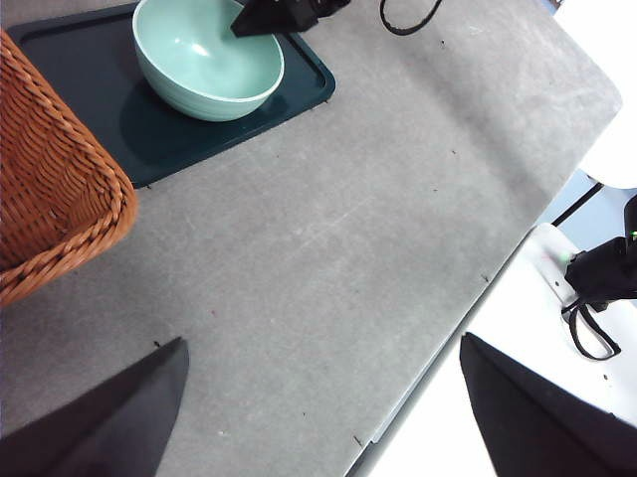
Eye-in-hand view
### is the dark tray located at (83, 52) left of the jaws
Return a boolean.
True

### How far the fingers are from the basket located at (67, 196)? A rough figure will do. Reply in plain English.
Measured at the fingertips, my distance to the basket located at (67, 196) is 25 centimeters.

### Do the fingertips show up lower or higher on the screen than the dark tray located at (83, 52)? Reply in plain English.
The fingertips are lower in the shot.

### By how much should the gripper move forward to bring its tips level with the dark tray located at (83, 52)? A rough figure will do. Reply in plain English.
The gripper's remaining advance to be level with the dark tray located at (83, 52) is 30 centimeters.

